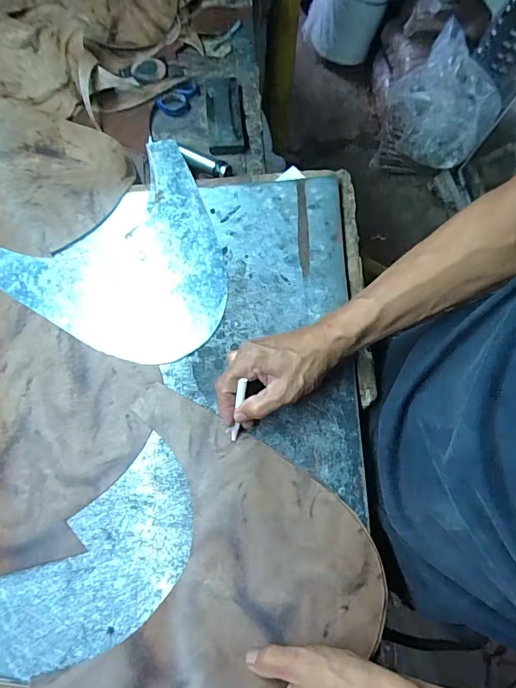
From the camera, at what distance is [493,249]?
362 mm

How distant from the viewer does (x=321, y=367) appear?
0.398 metres

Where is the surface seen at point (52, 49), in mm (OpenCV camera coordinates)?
(-319, -456, 673)

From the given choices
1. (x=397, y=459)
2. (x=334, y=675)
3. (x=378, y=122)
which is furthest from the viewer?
(x=378, y=122)

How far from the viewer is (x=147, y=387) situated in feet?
1.545

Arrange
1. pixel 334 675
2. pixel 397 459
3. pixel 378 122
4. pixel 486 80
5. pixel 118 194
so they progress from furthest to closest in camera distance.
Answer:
pixel 378 122
pixel 486 80
pixel 118 194
pixel 397 459
pixel 334 675

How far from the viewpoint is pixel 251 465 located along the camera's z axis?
433mm

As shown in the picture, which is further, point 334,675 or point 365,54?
point 365,54

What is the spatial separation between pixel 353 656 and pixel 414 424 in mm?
185

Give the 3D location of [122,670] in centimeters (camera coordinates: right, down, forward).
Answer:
(-11.9, 28.7, 35.8)

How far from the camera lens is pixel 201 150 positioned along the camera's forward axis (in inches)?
24.60

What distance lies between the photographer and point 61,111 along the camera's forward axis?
2.183 ft

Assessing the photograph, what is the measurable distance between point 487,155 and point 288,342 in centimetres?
164.2

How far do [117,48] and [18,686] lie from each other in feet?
2.855

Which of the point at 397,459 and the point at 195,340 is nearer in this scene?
the point at 397,459

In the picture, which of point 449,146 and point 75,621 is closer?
point 75,621

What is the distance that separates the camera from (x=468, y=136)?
149.7 cm

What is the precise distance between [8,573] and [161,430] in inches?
7.78

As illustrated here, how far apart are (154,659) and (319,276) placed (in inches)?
16.61

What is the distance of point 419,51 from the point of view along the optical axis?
1.604 m

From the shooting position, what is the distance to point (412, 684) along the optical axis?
295 mm

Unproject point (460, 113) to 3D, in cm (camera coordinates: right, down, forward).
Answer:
(68.4, -77.3, 147.9)

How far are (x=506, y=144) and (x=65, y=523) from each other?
186.1 cm
